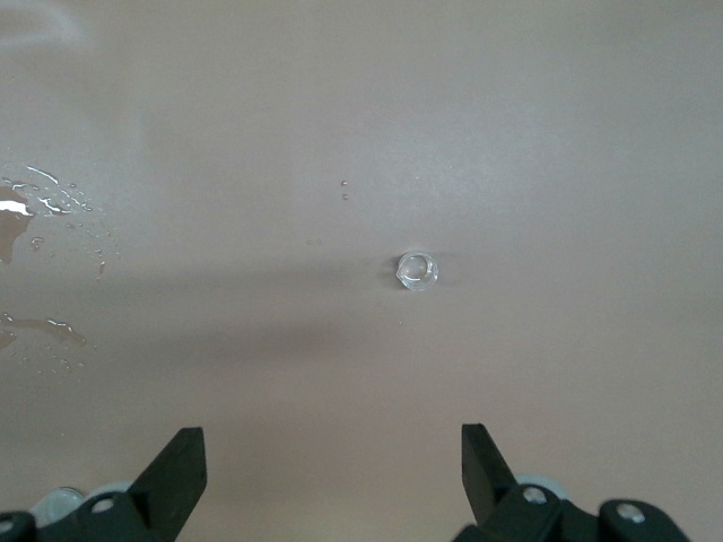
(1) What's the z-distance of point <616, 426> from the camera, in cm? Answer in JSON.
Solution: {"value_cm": 65}
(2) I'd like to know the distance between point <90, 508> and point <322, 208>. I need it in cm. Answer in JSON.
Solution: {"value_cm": 54}
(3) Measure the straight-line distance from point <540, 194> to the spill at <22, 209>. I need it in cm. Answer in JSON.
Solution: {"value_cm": 74}
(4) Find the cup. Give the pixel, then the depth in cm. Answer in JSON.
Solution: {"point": [417, 271], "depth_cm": 63}
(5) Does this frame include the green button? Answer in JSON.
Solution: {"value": false}
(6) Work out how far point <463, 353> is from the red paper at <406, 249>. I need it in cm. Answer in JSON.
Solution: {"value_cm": null}
